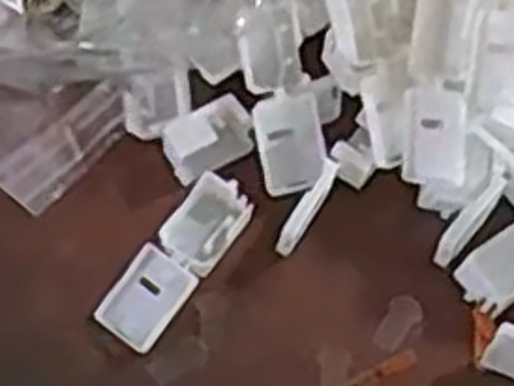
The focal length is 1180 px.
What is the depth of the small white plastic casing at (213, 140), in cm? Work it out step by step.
Opposite edges: (167, 159), (250, 116)
Physical size ≈ 2.8 cm
Size in pixels = √((250 - 167)² + (159 - 116)²) = 93 px
Distance from the camera = focal length × physical size / size in pixels = 1180 × 2.8 / 93 = 35.5 cm
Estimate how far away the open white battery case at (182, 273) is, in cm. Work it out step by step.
Opposite edges: (237, 182), (115, 337)
Physical size ≈ 5.8 cm
Size in pixels = √((237 - 115)² + (337 - 182)²) = 197 px
Distance from the camera = focal length × physical size / size in pixels = 1180 × 5.8 / 197 = 34.7 cm
